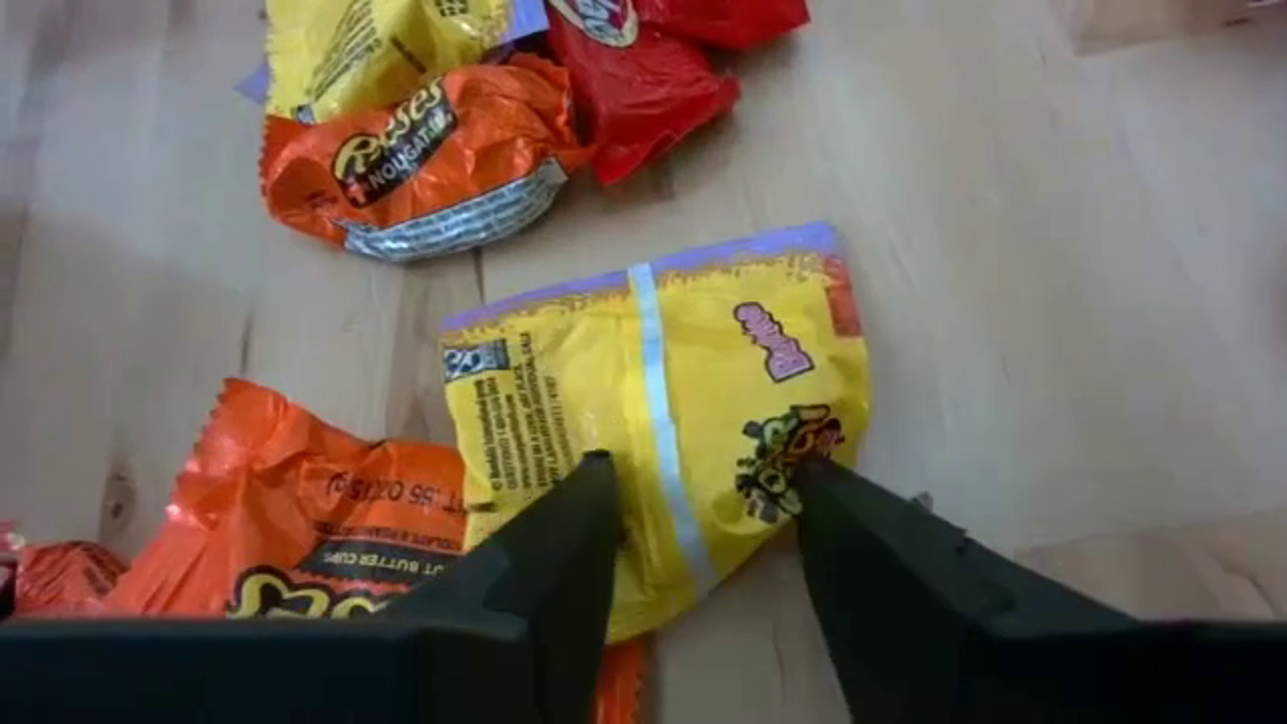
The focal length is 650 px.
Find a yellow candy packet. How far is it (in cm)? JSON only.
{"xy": [680, 363], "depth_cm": 10.8}
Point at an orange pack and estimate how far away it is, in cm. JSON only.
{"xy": [413, 179], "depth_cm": 13.2}
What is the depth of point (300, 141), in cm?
13.3
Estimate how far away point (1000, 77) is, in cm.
13.5
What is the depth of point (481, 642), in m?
0.04
